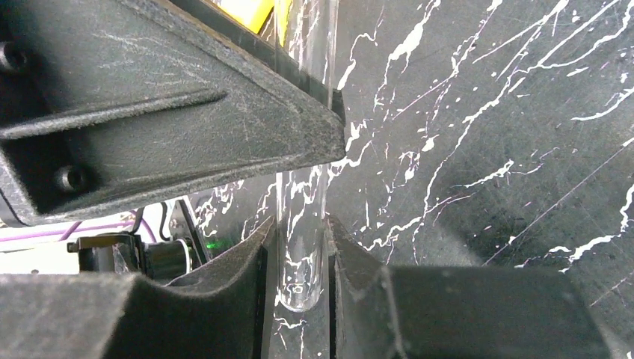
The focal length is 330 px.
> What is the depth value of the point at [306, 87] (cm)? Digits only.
10.1
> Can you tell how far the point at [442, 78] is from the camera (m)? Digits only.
0.192
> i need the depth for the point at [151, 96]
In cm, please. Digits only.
8.3
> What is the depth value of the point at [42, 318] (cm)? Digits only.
3.1
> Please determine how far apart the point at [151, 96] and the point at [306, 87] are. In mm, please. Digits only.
44
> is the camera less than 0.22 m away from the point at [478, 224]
yes
